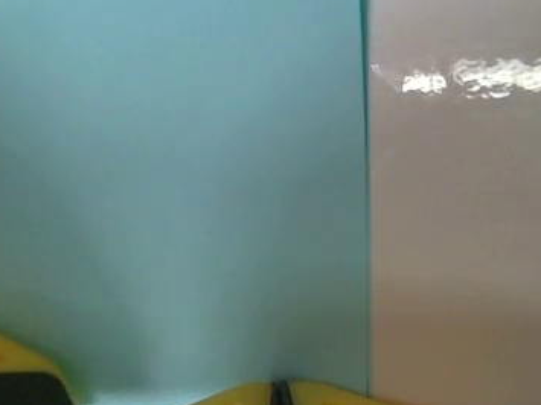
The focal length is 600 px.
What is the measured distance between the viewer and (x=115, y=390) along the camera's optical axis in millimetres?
112

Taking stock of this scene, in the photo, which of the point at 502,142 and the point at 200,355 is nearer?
the point at 502,142

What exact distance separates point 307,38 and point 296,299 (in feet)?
0.115

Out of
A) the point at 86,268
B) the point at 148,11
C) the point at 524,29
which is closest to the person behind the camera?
the point at 524,29

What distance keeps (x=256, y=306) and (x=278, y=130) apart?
0.026 meters

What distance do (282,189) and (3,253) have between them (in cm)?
6.5

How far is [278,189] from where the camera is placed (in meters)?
0.080

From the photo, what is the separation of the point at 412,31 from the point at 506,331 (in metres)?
0.036

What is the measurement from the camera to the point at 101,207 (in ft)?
0.324

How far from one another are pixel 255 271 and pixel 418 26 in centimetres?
4.0

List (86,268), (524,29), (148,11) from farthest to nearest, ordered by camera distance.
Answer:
(86,268) → (148,11) → (524,29)

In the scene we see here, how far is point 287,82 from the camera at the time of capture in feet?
0.247

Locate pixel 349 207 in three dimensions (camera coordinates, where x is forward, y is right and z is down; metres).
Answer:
(0.076, 0.010, 0.001)

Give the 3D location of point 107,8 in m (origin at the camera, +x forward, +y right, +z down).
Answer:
(0.086, -0.024, -0.028)

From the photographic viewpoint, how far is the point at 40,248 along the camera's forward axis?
0.111 metres

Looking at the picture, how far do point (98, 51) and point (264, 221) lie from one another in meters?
0.036

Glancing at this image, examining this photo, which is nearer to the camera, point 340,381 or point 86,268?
point 340,381

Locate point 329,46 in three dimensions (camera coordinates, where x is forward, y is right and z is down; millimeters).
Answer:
(71, 7, -19)

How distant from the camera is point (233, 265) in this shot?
0.088 m

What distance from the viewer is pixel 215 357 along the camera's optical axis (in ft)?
0.313

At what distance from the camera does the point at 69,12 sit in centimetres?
9.0

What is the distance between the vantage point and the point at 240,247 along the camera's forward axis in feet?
0.283

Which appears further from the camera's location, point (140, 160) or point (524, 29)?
point (140, 160)
